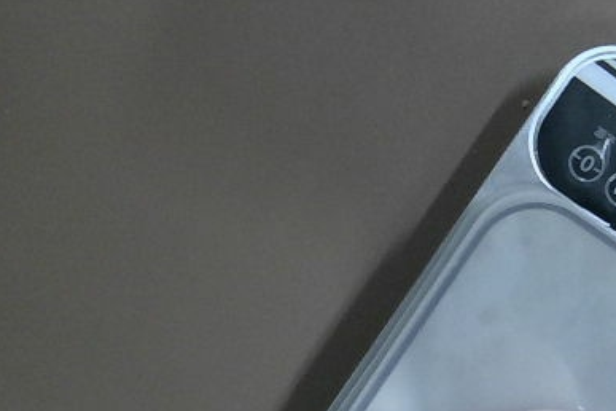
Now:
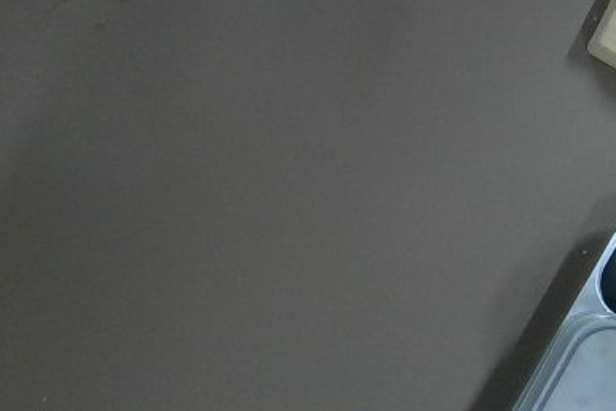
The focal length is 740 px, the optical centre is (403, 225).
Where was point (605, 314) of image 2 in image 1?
[539, 188]
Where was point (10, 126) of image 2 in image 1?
out of view
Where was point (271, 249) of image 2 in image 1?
[56, 69]
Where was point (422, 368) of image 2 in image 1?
[272, 258]
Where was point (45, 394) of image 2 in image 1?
out of view
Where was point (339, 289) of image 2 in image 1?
[155, 134]
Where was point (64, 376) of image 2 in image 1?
out of view
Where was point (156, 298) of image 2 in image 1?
out of view
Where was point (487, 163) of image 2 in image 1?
out of view
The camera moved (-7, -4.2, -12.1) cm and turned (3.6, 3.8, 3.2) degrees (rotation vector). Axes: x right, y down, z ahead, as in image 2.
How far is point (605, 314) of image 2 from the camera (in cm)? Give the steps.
In image 1: (539, 188)
Lens distortion: small
With the camera's turn undone = (539, 188) rotated by (-3.6, -3.8, -3.2) degrees = (488, 229)
Disparity in x = 488 - 605 = -117 px
Pixels from centre = 488 - 403 = 85 px
Depth = (focal length * move right - pixels from centre * move ahead) / disparity = (740 * (-7) - 85 * (-12.1)) / (-117) = (-5180 - (-1028.5)) / (-117) = -4151.5 / (-117) = 35.5 cm
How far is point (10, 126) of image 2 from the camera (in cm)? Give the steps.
In image 1: out of view, so can't triangulate
Depth by eye ≈ 35.2 cm
